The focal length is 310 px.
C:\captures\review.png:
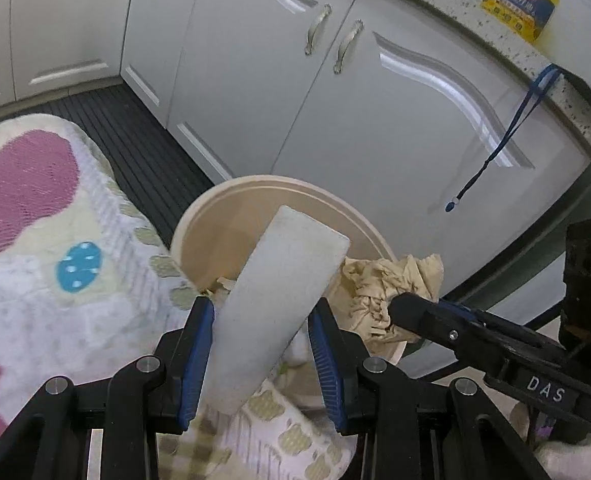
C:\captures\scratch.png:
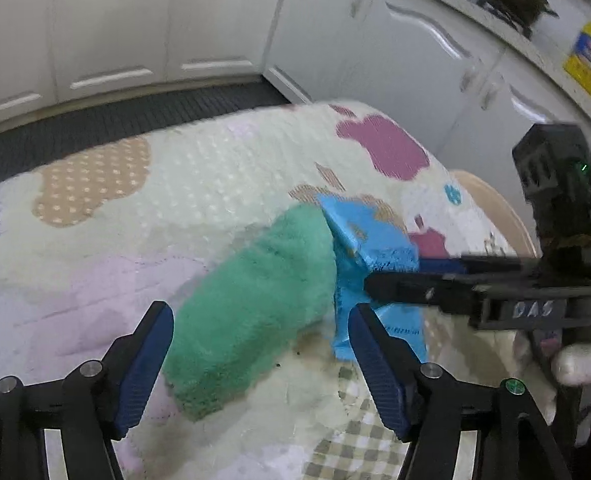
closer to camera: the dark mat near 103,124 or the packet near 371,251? The packet
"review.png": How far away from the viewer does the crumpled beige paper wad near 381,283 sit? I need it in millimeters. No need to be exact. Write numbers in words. One hundred seventy-one millimetres
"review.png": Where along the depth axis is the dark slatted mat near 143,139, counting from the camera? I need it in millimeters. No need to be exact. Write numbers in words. Nine hundred thirty-four millimetres
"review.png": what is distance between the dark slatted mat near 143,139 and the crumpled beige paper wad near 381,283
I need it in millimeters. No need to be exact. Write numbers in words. One thousand sixteen millimetres
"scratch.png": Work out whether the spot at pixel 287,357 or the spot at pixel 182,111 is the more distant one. The spot at pixel 182,111
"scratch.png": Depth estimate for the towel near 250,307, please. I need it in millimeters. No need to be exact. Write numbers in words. One hundred fifty-one millimetres
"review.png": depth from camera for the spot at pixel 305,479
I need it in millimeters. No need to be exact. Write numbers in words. One hundred thirty-eight millimetres
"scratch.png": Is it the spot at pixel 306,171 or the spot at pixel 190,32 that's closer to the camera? The spot at pixel 306,171
